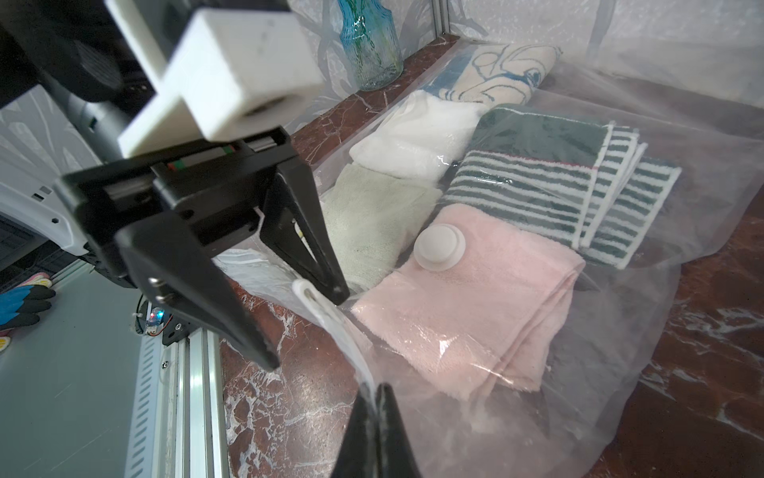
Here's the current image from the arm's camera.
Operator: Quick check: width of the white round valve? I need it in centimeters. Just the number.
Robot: 5.2
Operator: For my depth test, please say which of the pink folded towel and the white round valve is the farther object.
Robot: white round valve
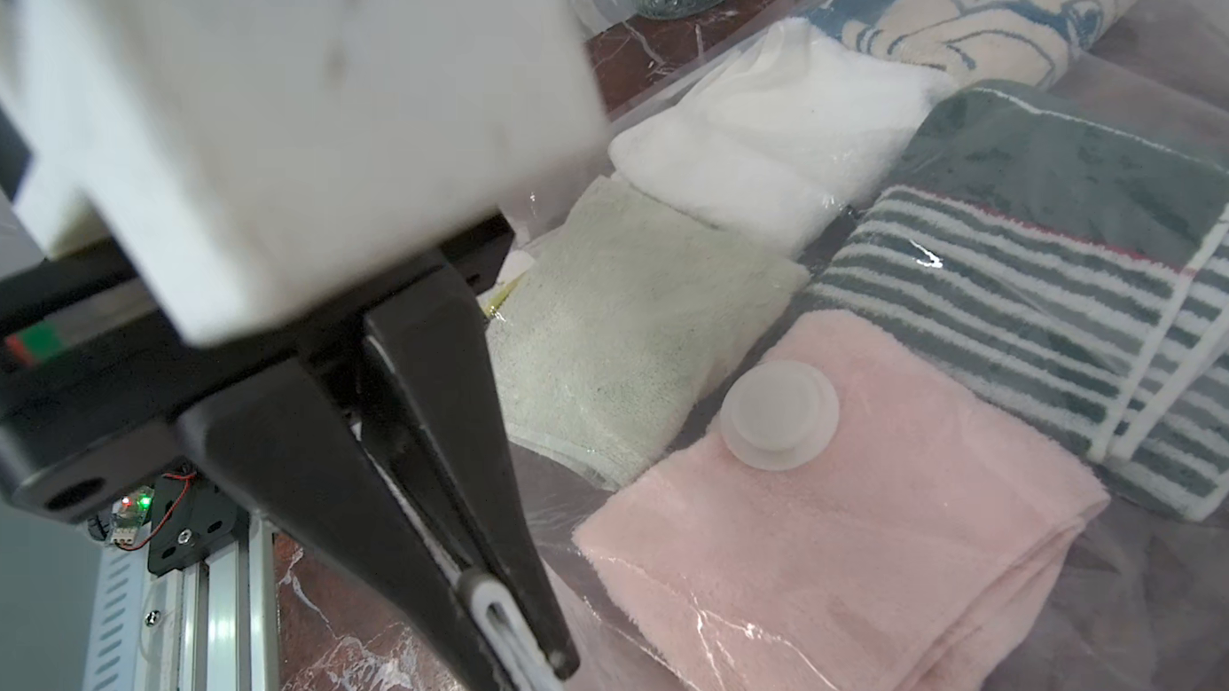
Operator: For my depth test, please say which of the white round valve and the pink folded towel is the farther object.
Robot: white round valve
